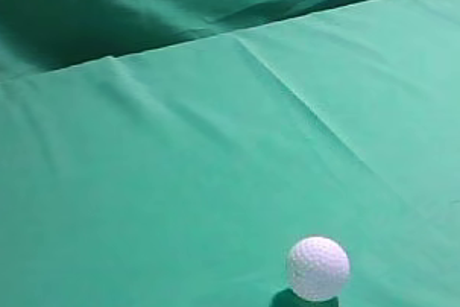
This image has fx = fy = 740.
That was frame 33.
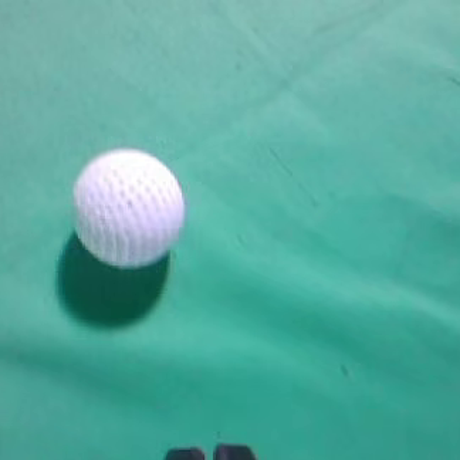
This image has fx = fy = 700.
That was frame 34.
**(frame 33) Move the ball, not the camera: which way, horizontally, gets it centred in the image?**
left

